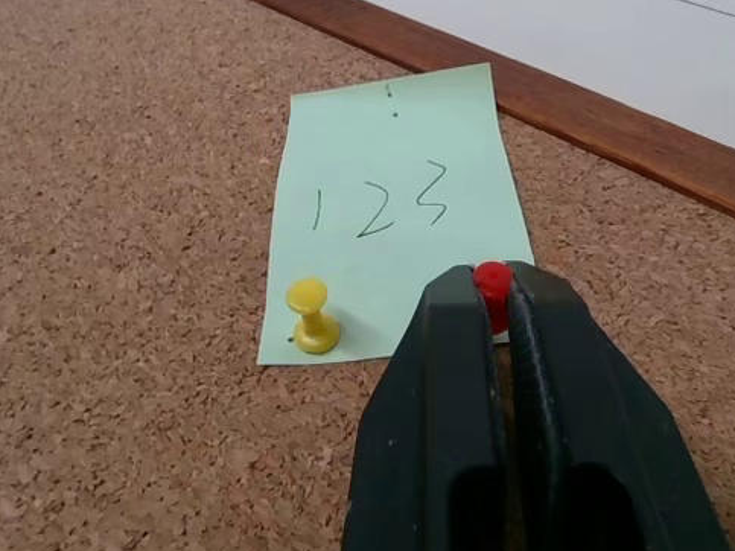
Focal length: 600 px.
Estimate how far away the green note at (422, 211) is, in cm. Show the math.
Physical size ≈ 5.0 cm
Edge pixels: (272, 237), (518, 196)
Size in the image = √((518 - 272)² + (237 - 196)²) = 249 px
Depth = focal length · physical size / size in the image = 600 · 5.0 / 249 = 12.0 cm
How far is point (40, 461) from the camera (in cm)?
9.0
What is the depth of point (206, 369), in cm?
10.0
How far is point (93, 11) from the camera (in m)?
0.183
